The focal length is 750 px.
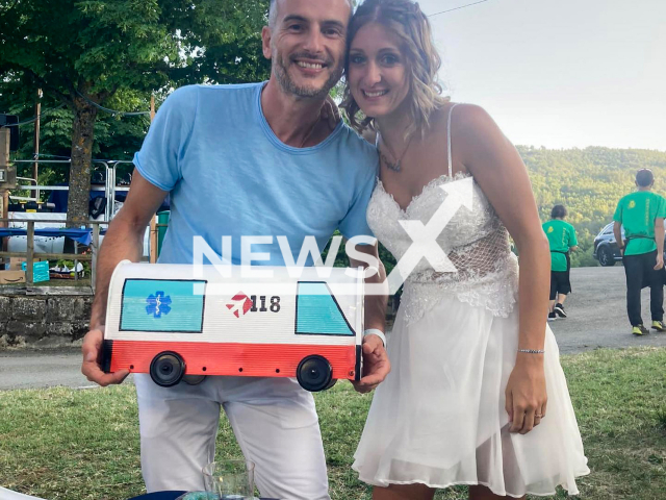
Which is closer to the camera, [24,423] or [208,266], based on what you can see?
[208,266]

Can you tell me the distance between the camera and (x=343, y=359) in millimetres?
1832

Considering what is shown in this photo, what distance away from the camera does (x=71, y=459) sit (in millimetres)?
5031

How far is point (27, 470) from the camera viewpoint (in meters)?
4.84

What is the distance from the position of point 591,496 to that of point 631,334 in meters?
6.30

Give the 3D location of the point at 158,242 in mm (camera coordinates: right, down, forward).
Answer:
(-2860, -128, 12234)

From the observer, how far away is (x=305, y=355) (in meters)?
1.83

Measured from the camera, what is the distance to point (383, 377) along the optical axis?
6.26 ft

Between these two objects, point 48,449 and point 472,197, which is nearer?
point 472,197

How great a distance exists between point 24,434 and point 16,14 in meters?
9.58

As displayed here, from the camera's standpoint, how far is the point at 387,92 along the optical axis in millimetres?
2324

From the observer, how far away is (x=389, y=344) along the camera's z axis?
2.52 meters

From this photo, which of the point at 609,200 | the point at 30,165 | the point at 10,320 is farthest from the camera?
the point at 30,165

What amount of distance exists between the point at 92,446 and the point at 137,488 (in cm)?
98

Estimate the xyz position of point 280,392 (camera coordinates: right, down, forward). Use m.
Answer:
(-0.16, 0.42, 2.21)

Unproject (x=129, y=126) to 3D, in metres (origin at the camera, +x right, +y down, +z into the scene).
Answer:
(-6.39, -3.88, 23.44)

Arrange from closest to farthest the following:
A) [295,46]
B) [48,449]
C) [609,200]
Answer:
[295,46] < [48,449] < [609,200]

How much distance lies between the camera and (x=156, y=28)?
11812 mm

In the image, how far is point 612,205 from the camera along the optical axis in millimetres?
19500

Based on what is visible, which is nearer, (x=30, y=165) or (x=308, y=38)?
(x=308, y=38)

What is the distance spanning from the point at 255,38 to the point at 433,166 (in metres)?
11.0

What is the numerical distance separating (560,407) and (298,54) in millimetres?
1341

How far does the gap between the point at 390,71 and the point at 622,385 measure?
16.8 feet
